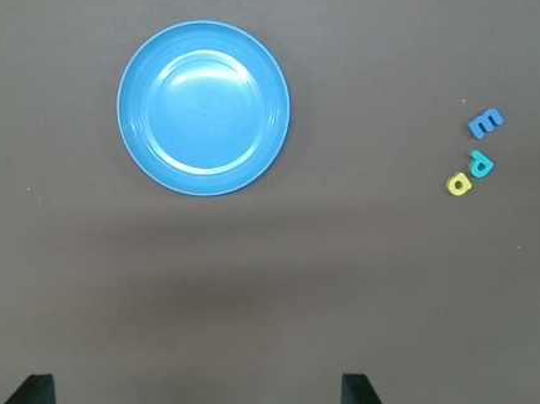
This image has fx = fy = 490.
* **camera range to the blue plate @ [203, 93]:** 0.565 metres
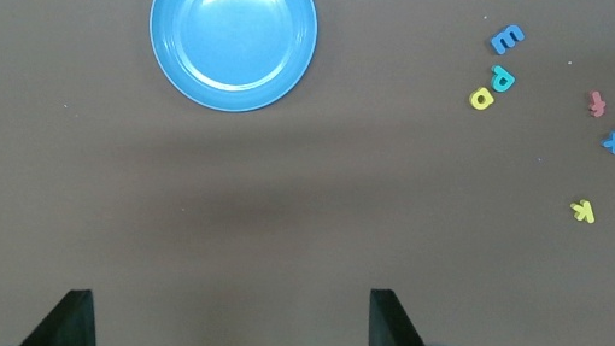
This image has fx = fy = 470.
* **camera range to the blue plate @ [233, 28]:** 0.565 metres
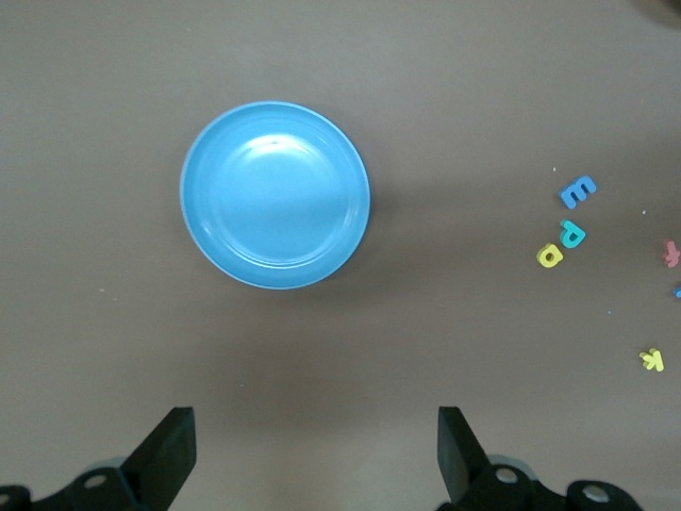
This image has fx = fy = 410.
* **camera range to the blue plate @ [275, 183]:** 0.442 metres
